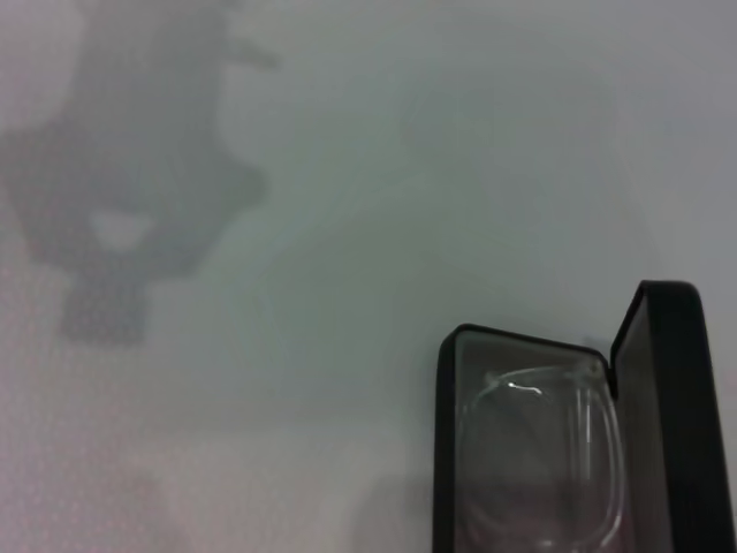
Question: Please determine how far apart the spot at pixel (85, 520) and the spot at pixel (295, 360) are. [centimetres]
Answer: 8.3cm

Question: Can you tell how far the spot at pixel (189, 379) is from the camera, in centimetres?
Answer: 23.9cm

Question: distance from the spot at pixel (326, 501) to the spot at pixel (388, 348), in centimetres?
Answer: 6.2cm

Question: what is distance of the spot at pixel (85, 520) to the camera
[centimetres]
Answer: 21.1cm

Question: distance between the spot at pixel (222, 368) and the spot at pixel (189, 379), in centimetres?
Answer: 1.2cm

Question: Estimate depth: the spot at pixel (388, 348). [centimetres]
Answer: 26.8cm

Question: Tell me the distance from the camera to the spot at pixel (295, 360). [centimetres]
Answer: 25.4cm

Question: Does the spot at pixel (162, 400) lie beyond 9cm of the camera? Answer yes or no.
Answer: yes

